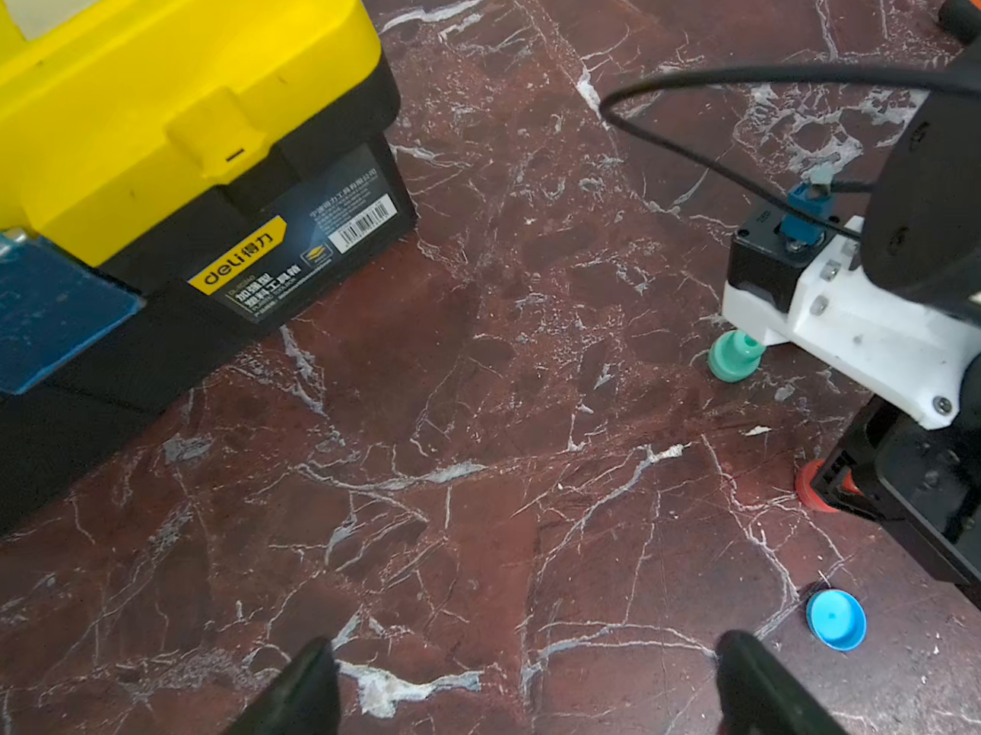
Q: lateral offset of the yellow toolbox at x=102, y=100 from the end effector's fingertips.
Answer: left 14.8 cm
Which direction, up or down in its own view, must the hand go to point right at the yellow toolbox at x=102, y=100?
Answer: up
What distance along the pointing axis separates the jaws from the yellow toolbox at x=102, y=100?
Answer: approximately 13.4 cm
